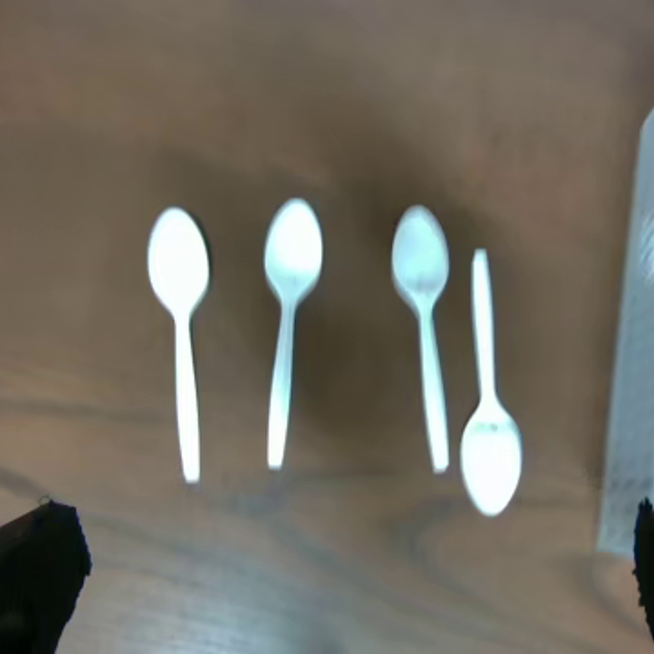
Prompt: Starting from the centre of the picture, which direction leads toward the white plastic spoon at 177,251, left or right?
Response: left

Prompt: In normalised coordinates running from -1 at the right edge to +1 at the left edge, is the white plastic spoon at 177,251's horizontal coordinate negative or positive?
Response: positive

